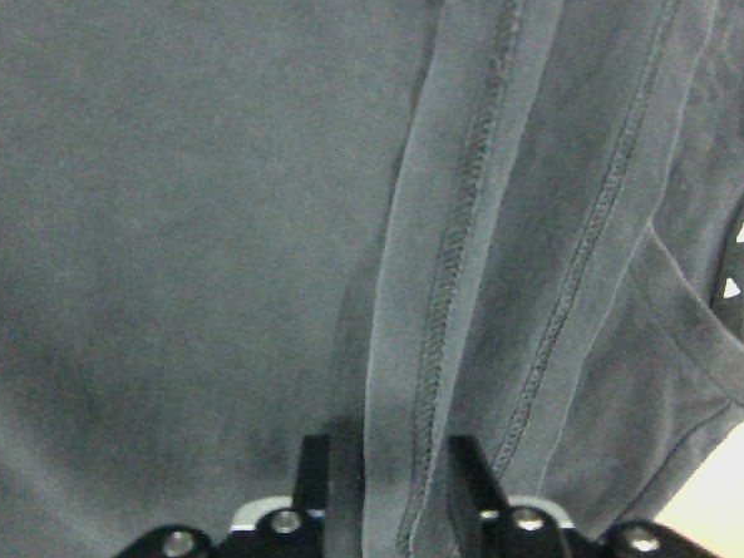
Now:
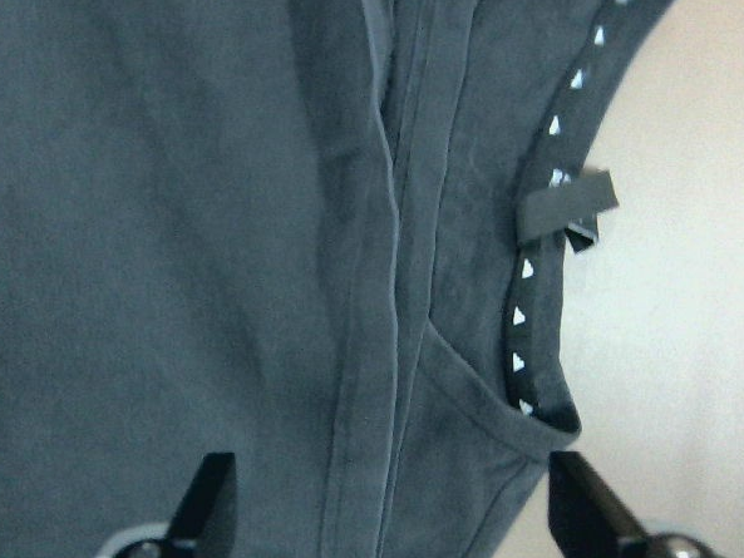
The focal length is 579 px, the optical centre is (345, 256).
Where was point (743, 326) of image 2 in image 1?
out of view
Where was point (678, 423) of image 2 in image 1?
out of view
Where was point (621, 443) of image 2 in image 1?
out of view
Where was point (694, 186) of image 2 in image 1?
out of view
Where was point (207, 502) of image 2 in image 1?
on the gripper
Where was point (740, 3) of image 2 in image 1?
out of view
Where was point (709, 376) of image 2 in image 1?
out of view
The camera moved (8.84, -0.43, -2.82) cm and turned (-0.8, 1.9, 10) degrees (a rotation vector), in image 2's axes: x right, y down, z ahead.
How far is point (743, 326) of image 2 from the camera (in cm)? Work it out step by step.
In image 1: out of view, so can't triangulate
Estimated depth ≈ 25.8 cm
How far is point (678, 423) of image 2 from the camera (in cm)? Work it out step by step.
In image 1: out of view, so can't triangulate
Estimated depth ≈ 24.9 cm
